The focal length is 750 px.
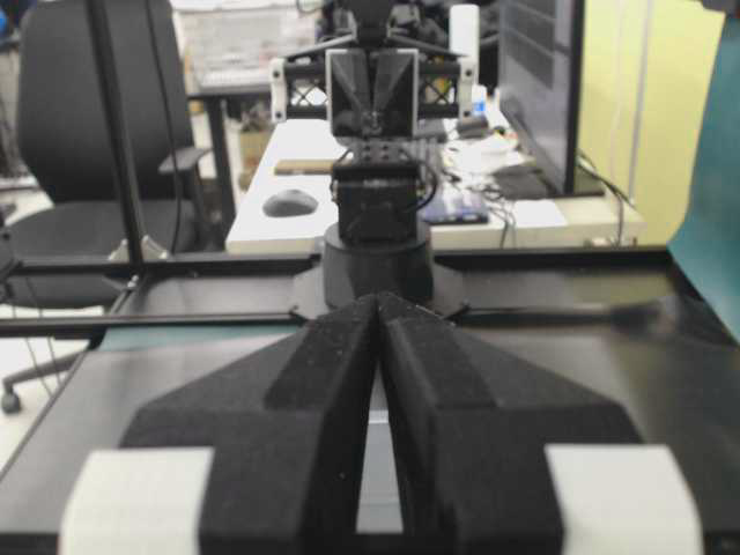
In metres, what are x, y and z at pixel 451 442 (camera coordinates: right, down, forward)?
(0.009, 0.016, 0.080)

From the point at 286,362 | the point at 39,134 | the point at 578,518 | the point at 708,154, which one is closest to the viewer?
the point at 578,518

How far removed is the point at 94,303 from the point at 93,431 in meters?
0.974

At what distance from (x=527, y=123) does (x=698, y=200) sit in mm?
603

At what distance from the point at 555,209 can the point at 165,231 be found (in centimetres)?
93.4

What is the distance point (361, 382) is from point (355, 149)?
0.604 m

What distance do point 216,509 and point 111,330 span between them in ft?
2.552

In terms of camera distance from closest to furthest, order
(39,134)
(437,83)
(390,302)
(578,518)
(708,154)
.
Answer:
(578,518) → (390,302) → (437,83) → (708,154) → (39,134)

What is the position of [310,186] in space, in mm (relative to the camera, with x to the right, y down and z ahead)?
(-100, -185, 1371)

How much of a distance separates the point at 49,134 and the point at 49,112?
0.184ft

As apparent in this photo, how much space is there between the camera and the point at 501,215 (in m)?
1.222

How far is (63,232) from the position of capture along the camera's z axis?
5.887 feet

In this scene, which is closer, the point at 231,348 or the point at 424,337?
the point at 424,337

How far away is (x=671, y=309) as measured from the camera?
0.812 metres

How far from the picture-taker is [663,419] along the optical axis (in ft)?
2.107

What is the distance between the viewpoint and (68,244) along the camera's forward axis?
1.739m

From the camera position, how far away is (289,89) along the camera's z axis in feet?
1.959

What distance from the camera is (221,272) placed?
0.936 metres

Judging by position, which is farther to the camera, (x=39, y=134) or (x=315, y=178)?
(x=39, y=134)

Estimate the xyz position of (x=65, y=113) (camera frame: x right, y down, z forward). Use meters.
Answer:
(-0.749, -0.434, 1.872)

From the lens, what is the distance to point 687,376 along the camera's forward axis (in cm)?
69.8

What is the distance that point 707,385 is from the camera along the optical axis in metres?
0.683
